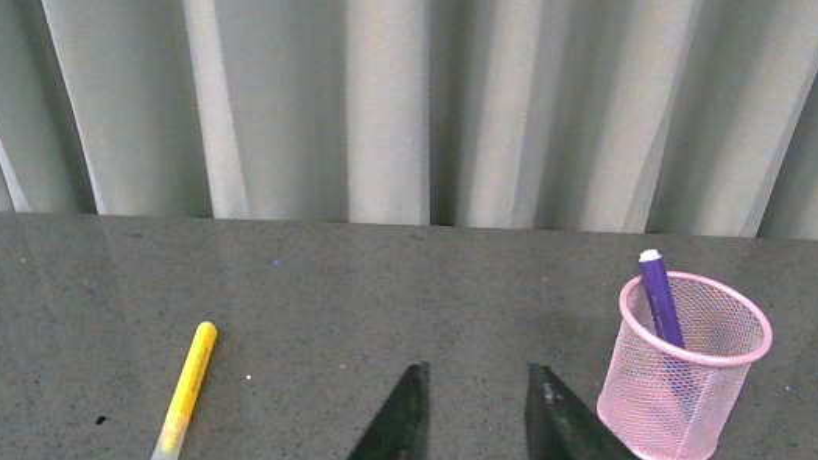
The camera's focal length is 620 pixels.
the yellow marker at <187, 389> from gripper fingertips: 37.1 cm.
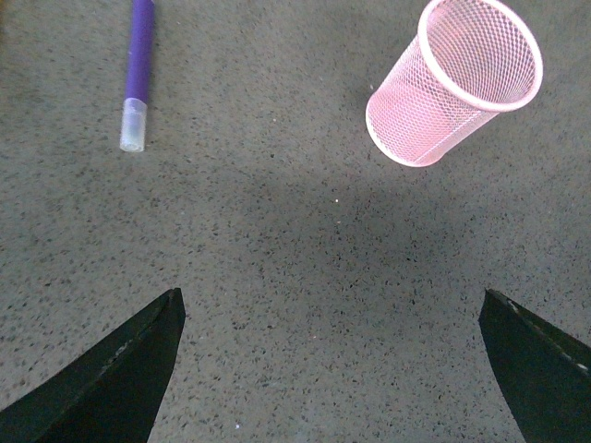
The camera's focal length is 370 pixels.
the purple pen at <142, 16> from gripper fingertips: 28.4 cm.
